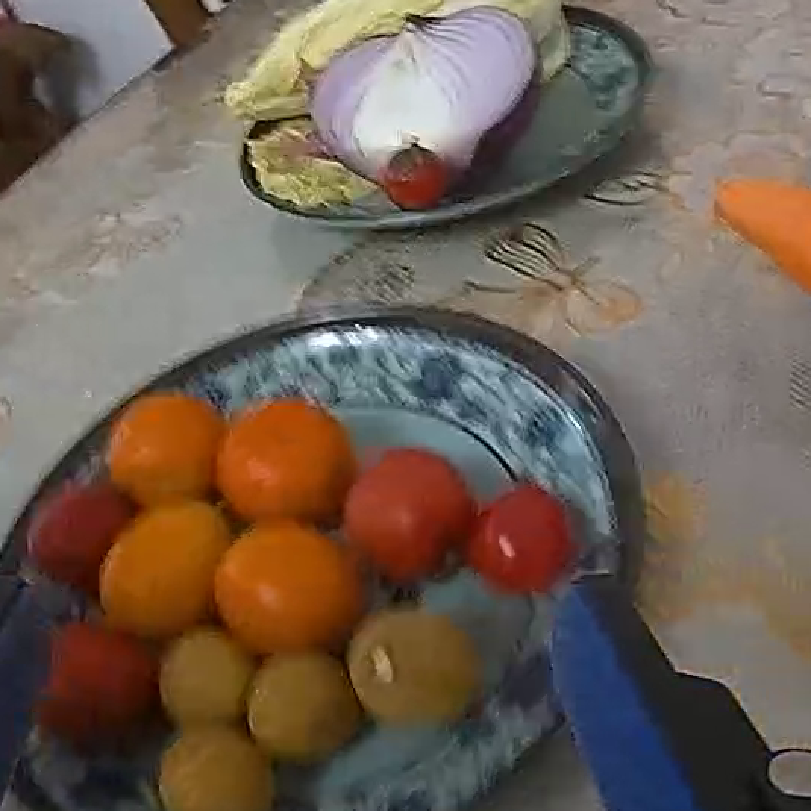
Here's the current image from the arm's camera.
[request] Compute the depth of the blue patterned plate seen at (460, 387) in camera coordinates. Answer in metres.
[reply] 0.258 metres
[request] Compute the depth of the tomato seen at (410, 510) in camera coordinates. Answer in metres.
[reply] 0.205 metres
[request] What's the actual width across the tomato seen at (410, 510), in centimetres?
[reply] 2.8 centimetres
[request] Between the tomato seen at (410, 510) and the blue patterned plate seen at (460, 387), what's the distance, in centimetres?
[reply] 6.2 centimetres
